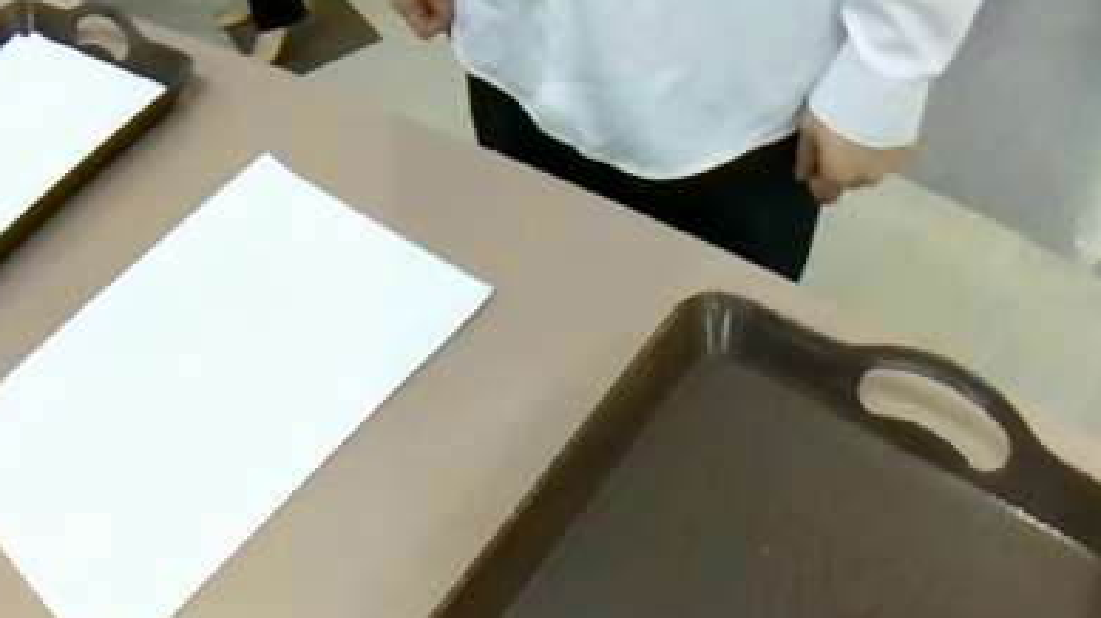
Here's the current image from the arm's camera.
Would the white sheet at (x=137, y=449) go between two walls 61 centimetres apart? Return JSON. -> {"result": true}
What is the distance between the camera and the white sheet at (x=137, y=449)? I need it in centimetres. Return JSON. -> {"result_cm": 60.6}
